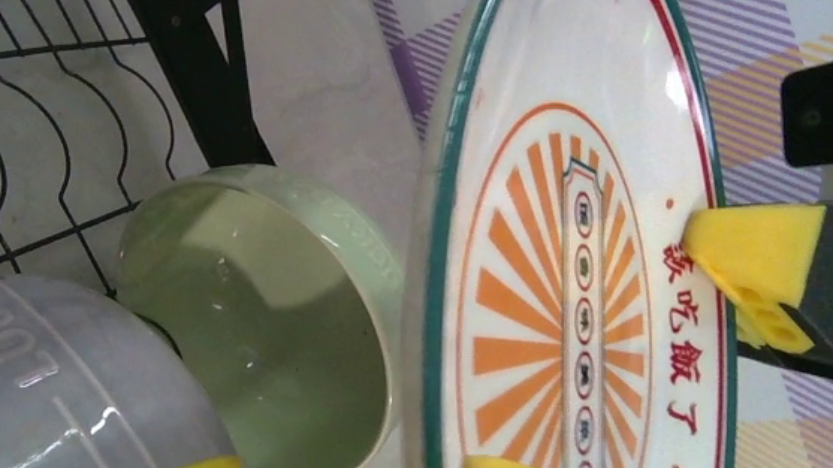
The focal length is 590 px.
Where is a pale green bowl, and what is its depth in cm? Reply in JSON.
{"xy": [268, 338], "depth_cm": 31.9}
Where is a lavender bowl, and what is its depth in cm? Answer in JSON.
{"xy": [14, 383], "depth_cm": 13.5}
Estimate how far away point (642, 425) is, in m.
0.180
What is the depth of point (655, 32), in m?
0.163
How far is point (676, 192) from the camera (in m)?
0.194
